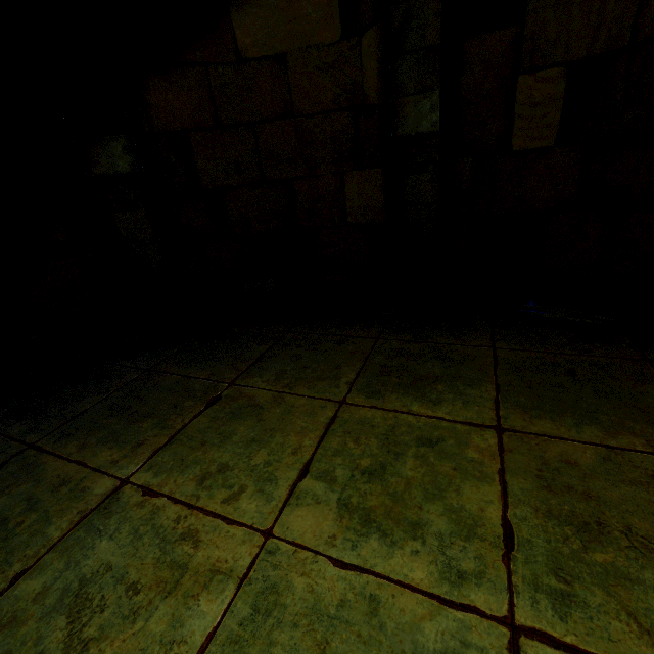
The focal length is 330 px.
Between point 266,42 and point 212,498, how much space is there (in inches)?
173

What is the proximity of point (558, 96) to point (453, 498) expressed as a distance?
11.5 feet

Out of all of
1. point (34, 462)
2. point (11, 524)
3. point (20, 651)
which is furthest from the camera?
point (34, 462)

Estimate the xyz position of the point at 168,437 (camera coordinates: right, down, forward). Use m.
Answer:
(-1.21, 0.85, 2.49)

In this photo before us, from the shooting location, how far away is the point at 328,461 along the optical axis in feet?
6.91

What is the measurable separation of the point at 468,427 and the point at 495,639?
1.15 meters

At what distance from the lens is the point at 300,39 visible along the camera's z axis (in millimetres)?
3508

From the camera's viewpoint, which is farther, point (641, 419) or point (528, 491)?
point (641, 419)

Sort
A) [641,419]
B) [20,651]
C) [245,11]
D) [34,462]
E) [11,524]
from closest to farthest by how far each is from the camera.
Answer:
[20,651] → [11,524] → [641,419] → [34,462] → [245,11]

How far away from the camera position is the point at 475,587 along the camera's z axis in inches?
55.1

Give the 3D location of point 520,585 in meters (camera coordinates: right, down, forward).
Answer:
(0.82, 1.09, 1.39)

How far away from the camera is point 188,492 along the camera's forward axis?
202 centimetres

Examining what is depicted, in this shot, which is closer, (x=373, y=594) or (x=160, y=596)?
(x=373, y=594)

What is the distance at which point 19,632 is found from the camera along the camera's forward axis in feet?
4.75

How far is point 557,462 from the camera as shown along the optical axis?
190cm

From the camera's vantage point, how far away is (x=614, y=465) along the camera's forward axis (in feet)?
6.04

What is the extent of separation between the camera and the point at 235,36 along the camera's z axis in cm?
350

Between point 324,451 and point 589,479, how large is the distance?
1.50m

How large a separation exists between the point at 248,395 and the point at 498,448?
194 cm

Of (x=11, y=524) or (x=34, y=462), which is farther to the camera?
(x=34, y=462)

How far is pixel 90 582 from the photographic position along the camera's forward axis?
1.60 metres

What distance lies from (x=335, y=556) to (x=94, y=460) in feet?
6.25

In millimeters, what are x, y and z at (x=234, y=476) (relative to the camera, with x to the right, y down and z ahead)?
(-590, 955, 2086)
